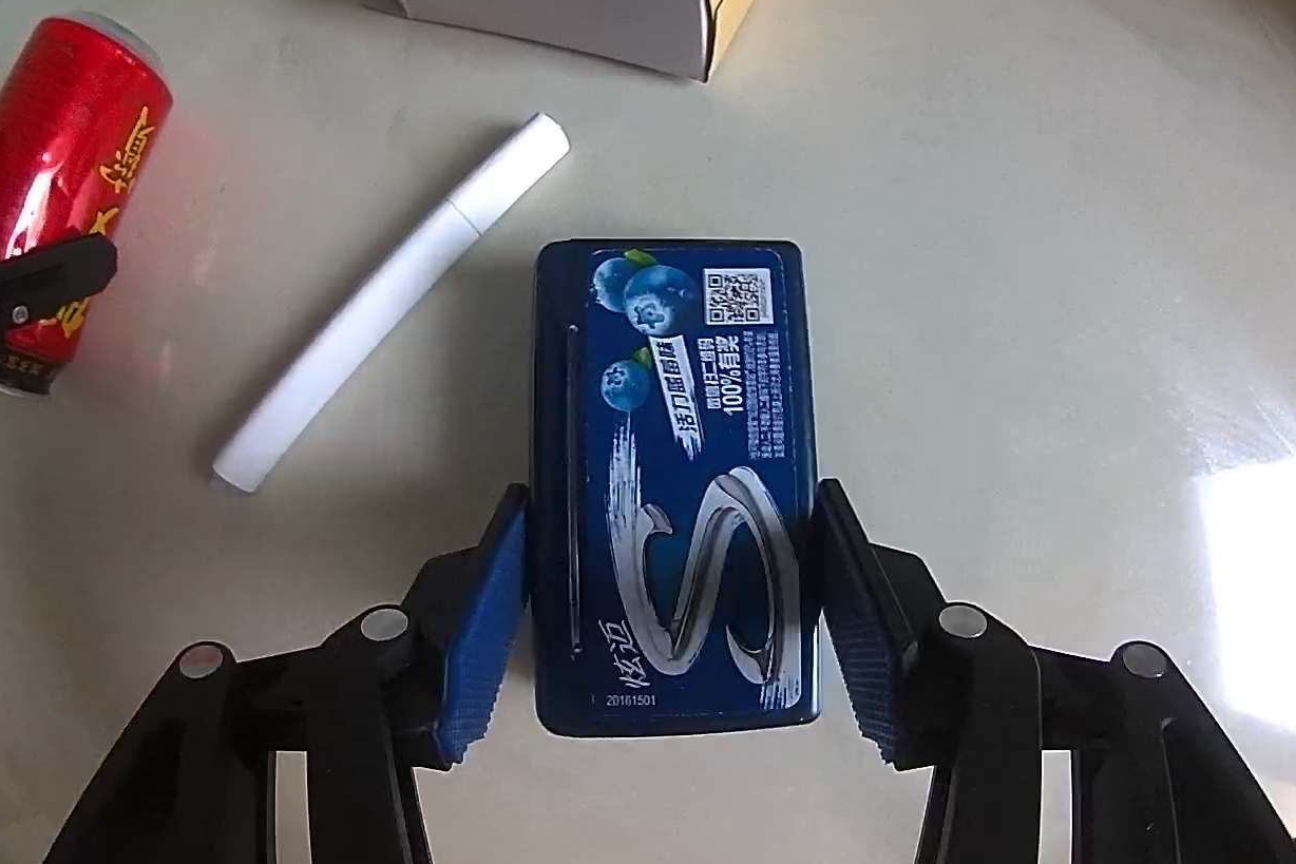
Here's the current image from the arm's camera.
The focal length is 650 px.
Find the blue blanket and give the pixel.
There isn't a blue blanket in this view.
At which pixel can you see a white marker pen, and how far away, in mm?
[401, 299], 137mm
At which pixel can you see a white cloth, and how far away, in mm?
No white cloth in view, so I can't say.
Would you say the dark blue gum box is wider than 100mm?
No
